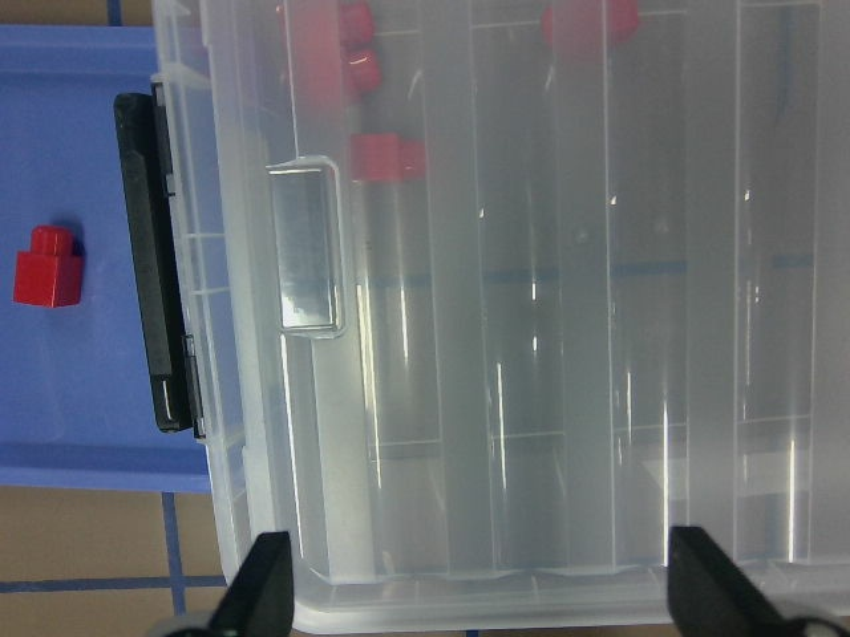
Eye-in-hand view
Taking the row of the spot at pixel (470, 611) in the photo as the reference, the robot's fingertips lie above it.
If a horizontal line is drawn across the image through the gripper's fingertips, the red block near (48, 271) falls above it.
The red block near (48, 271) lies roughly 406 millimeters from the fingertips.
